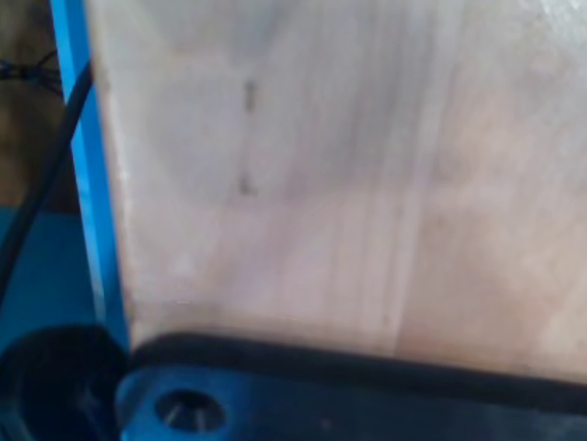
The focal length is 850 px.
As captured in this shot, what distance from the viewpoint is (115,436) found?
0.149 meters

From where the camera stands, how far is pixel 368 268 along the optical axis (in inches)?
4.89

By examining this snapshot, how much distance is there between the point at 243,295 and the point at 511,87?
0.172 ft

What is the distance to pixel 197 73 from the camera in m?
0.106

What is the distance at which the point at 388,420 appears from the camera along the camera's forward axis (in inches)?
5.45

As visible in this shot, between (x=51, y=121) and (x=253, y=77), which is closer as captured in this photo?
(x=253, y=77)

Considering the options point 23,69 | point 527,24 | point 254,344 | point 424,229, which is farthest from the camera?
point 23,69

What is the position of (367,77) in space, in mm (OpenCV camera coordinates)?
(9, -17, 103)

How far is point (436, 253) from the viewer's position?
0.120m

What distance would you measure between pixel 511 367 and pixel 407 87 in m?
0.055

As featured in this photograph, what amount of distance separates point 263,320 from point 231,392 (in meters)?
0.014

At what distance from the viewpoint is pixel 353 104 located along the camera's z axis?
4.17 inches

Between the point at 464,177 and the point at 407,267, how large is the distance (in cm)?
1.8

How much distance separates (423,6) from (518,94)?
0.016 meters

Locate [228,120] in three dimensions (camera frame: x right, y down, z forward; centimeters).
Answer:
(-0.8, -1.3, 11.0)

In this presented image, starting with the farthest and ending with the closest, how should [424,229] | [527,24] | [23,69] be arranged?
[23,69] > [424,229] > [527,24]

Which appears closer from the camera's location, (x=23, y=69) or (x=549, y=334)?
(x=549, y=334)

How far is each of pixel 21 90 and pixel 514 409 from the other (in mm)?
1061

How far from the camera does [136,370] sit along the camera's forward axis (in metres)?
0.138

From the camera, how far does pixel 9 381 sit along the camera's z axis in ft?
0.482

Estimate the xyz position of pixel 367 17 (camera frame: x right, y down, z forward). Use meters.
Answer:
(0.008, -0.023, 0.098)

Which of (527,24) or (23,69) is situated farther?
(23,69)

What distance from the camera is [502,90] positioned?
0.102 meters
